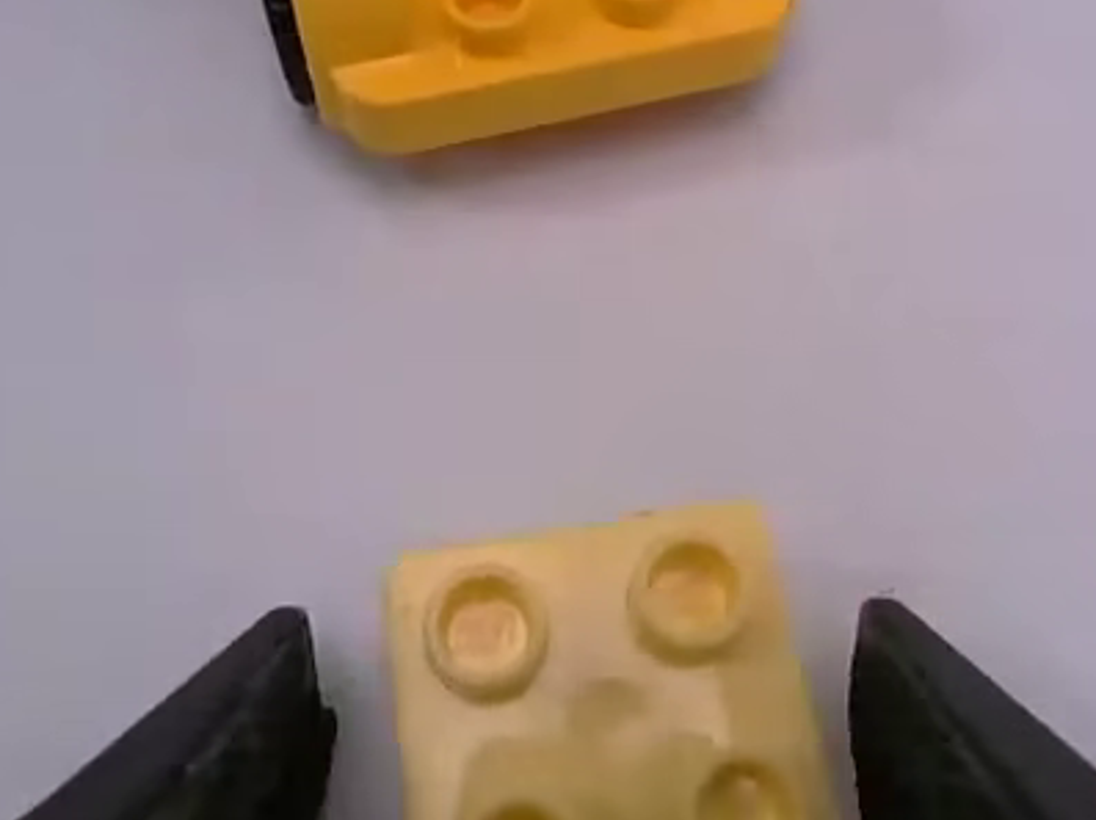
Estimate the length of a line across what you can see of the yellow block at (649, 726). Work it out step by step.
Physical span ≈ 3.1 cm
Edges: (405, 755), (811, 708)
Span in pixels = √((811 - 405)² + (755 - 708)²) = 409 px
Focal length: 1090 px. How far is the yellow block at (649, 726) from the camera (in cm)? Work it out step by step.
Depth = focal length · physical span / span in pixels = 1090 · 3.1 / 409 = 8.3 cm
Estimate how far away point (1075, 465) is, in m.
0.115
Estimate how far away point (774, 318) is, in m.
0.122
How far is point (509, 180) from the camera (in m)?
0.130
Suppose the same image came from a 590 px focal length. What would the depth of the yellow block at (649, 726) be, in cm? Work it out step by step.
Depth = focal length · physical span / span in pixels = 590 · 3.1 / 409 = 4.5 cm
